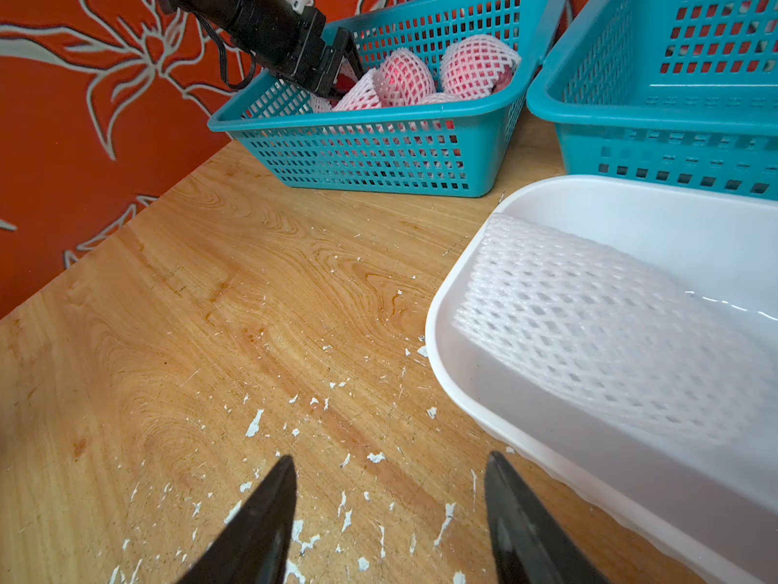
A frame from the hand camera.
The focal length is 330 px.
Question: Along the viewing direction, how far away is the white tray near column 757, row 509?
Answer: Approximately 14.8 centimeters.

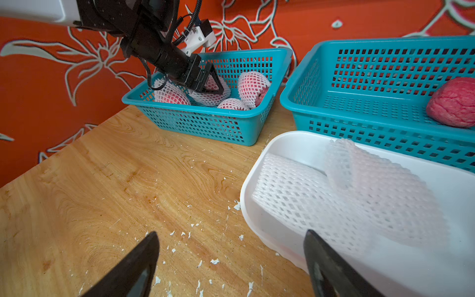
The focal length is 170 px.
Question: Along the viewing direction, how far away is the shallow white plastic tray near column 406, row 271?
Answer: Approximately 17.8 centimeters.

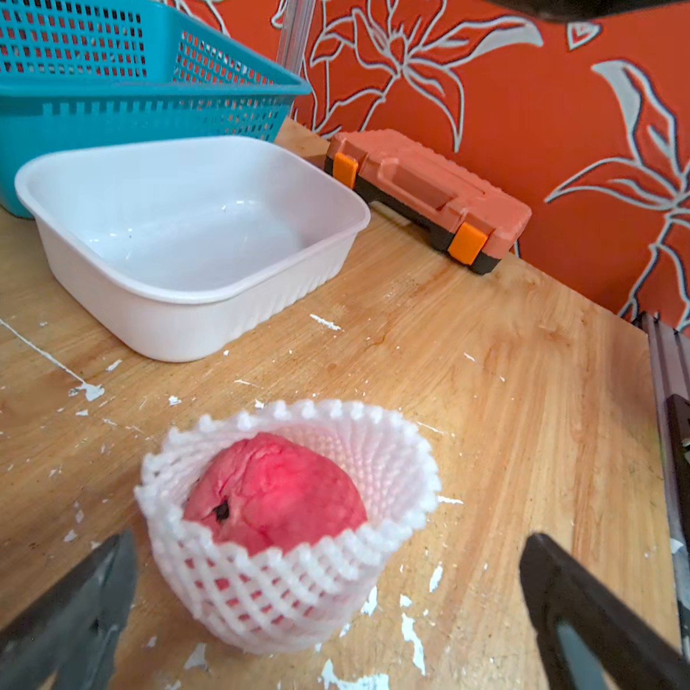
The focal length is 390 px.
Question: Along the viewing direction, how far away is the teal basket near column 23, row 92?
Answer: Approximately 21.9 centimeters.

